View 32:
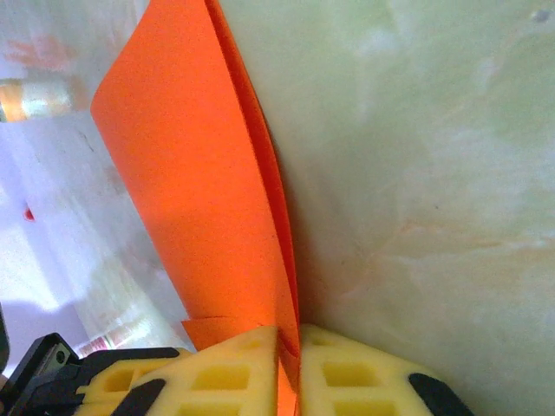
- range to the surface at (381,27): 2 inches
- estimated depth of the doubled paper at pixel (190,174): 4 inches
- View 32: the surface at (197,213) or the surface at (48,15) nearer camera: the surface at (197,213)
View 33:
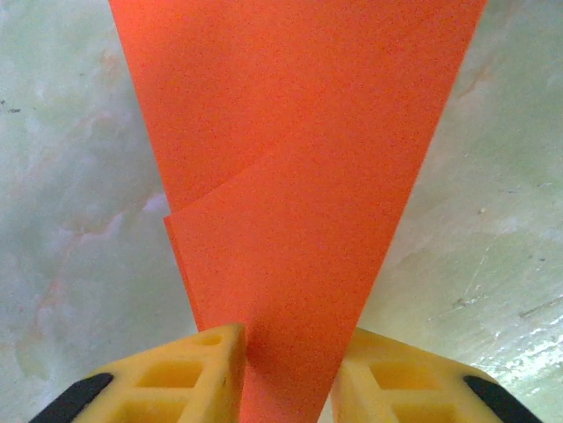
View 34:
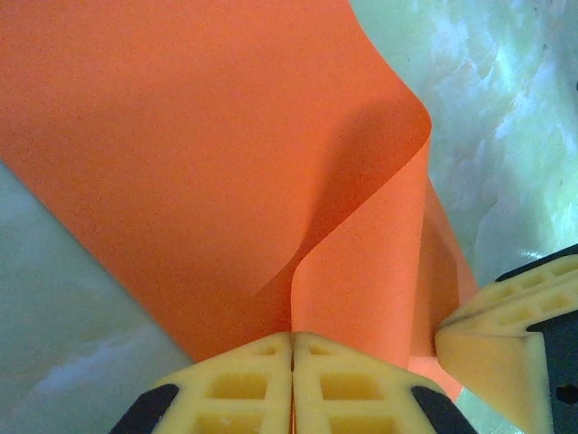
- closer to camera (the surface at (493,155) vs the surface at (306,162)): the surface at (306,162)
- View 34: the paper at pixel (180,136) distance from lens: 3 inches
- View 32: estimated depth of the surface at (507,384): 2 inches
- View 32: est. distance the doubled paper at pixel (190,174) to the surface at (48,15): 5 inches
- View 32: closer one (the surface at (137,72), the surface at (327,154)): the surface at (327,154)
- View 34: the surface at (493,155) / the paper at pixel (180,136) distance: 5 inches
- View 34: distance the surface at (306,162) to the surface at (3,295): 3 inches
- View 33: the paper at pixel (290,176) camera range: 4 inches
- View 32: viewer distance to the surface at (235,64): 3 inches
